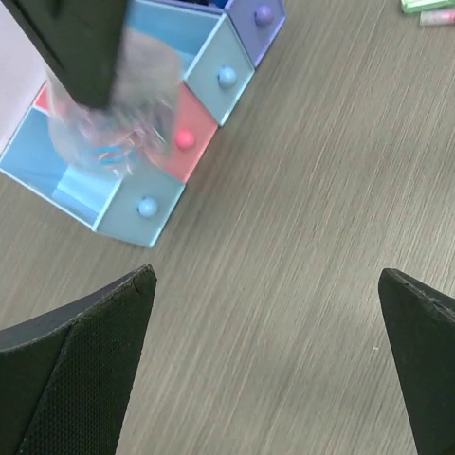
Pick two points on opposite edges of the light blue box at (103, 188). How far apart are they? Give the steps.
Real span: about 18.3 cm
Opposite edges: (10, 141), (167, 220)
Apparent span = sqrt((167 - 10)^2 + (220 - 141)^2) = 176 px
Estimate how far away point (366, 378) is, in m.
0.281
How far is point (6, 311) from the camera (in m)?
0.407
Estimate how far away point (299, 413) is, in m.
0.288
